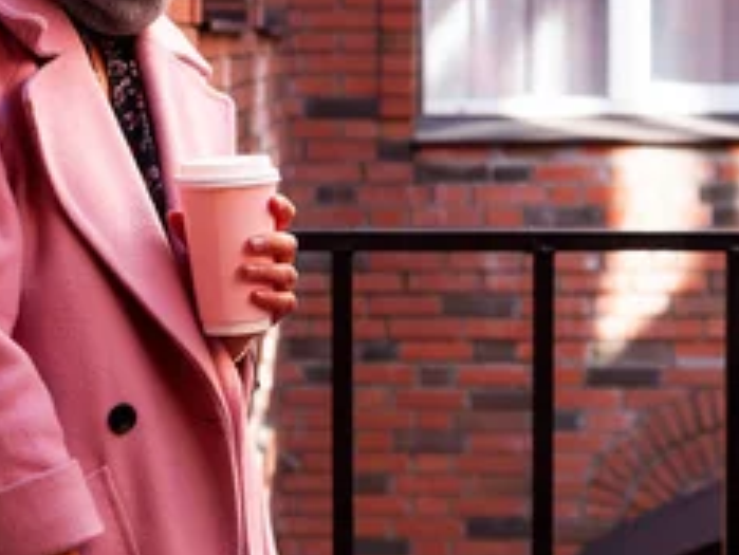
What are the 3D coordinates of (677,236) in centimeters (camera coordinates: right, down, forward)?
(41, -6, 345)

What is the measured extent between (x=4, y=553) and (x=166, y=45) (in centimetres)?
57

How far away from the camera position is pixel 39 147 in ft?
7.14

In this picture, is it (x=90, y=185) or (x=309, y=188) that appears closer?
(x=90, y=185)

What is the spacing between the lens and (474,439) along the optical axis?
27.5ft

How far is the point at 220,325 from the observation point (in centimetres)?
225

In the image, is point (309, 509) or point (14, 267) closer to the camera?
point (14, 267)

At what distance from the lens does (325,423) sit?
335 inches

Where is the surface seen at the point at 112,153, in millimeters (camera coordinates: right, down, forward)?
(-228, -110, 2283)

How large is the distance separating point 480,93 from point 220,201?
6.56 metres

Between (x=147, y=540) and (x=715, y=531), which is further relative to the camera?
(x=715, y=531)

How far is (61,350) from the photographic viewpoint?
86.8 inches

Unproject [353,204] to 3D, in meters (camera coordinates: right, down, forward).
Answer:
(-0.05, -0.24, 8.41)

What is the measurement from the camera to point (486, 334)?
8322 mm

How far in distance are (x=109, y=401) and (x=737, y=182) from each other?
20.6ft

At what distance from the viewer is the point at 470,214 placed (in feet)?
27.5

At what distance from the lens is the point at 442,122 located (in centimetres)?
863

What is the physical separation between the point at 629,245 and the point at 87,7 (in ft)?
4.23

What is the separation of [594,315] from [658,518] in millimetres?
672

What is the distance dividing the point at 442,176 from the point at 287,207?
6121 mm

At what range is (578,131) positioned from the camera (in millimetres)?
8456
